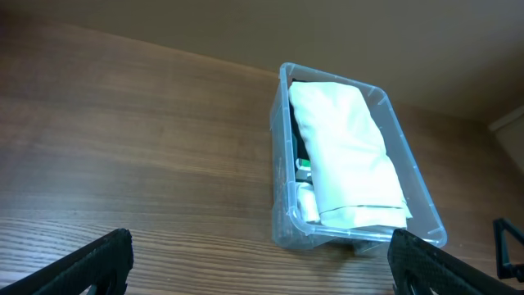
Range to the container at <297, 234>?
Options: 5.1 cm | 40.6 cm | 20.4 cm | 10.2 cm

40.6 cm

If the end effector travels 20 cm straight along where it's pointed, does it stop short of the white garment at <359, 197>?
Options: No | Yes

Yes

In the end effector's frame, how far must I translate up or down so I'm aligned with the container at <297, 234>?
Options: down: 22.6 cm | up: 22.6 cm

down: 22.6 cm

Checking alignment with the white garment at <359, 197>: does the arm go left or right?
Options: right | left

right

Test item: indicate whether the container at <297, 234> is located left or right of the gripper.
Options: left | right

right

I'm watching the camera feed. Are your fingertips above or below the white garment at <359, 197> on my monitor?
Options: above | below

below

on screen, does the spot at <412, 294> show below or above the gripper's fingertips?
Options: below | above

below

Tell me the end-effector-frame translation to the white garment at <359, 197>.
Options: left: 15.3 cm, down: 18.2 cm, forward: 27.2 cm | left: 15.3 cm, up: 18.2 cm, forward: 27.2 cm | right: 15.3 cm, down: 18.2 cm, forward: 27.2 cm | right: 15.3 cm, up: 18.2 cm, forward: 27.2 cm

right: 15.3 cm, down: 18.2 cm, forward: 27.2 cm

